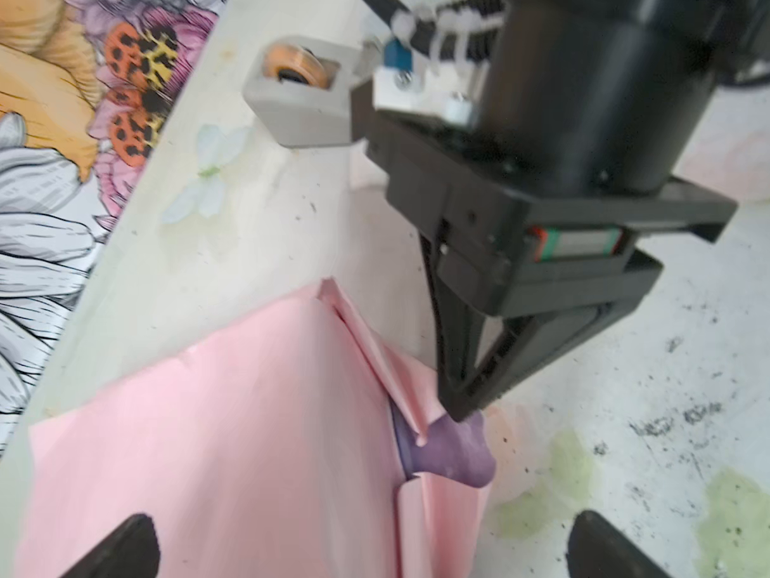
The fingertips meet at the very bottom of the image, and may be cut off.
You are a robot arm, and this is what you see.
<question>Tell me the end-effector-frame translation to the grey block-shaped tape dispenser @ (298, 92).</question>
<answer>Left by 4.2 cm, up by 7.3 cm and forward by 26.4 cm.</answer>
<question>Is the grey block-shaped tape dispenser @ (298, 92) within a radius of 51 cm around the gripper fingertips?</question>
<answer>Yep.</answer>
